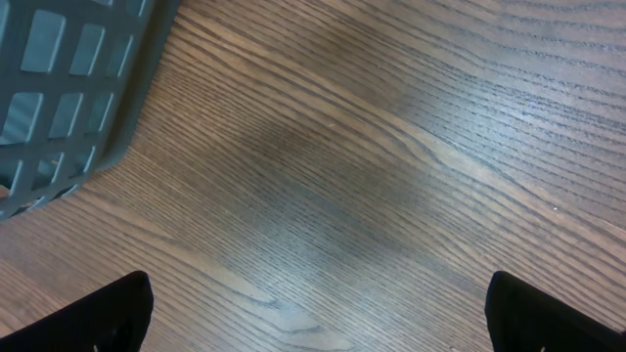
The axial distance from the jaws to the grey basket located at (85,121) is 10.0 cm.
Relative to the end effector, the grey basket located at (85,121) falls on the left.
Seen from the wrist camera, the grey basket located at (85,121) sits off the gripper axis vertically, at 2.3 cm up.
